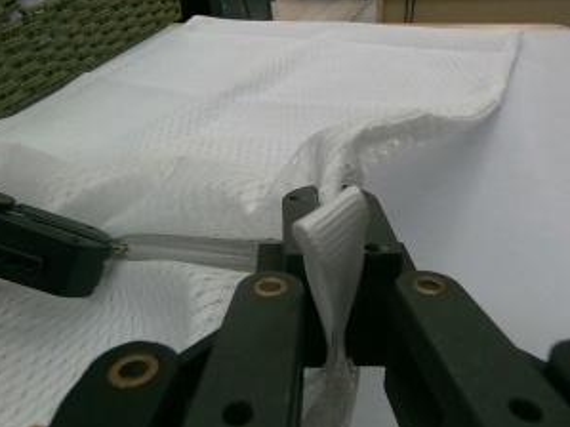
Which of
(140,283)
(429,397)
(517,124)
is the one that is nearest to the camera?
(429,397)

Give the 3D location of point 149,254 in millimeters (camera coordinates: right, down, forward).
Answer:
(-64, 19, 200)

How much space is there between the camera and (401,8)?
4.637 feet

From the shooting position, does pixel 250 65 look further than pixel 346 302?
Yes

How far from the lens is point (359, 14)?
2.492 meters

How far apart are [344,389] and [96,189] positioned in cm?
18.0

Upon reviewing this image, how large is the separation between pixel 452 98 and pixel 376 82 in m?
0.064

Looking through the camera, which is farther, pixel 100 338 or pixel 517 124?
pixel 517 124

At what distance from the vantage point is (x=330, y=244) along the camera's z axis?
0.235ft

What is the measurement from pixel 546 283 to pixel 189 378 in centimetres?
16.8

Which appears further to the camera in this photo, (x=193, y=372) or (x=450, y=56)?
(x=450, y=56)

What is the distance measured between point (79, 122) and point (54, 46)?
4.46 inches

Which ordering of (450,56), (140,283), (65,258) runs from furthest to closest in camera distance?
(450,56), (140,283), (65,258)

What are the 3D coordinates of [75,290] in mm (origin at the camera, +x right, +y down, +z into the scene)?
(-83, 31, 168)

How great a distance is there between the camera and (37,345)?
178 mm

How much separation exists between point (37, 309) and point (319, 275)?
17.3 cm

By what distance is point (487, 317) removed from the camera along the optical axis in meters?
0.063

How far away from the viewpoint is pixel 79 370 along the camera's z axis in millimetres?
166

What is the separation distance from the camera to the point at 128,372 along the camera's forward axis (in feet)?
0.189

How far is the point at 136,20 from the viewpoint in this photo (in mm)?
485

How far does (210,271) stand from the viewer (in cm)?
18.8

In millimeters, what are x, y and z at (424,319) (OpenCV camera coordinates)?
(21, 16, 62)

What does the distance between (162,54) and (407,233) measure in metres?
0.365
